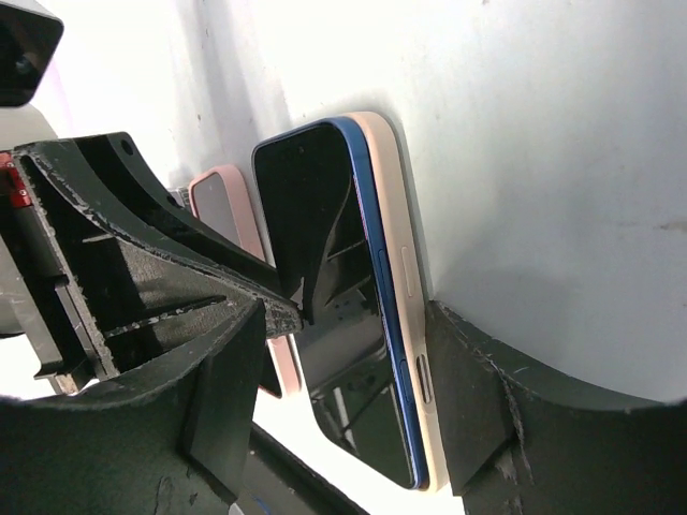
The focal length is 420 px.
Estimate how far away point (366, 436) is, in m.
0.177
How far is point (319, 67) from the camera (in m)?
0.163
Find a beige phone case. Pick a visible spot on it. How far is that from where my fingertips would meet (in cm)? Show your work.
Where the fingertips would meet: at (344, 307), depth ≈ 14.9 cm
Beige phone case: at (388, 172), depth ≈ 13.4 cm
Forward = object depth - fingertip depth = 13.4 - 14.9 = -1.5 cm
Right of the fingertips ≈ 1.4 cm
Down from the fingertips ≈ -4.5 cm
Distance = √(forward² + right² + down²) = √((-1.5)² + 1.4² + (-4.5)²) = 4.9 cm
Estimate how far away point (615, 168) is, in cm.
9.2
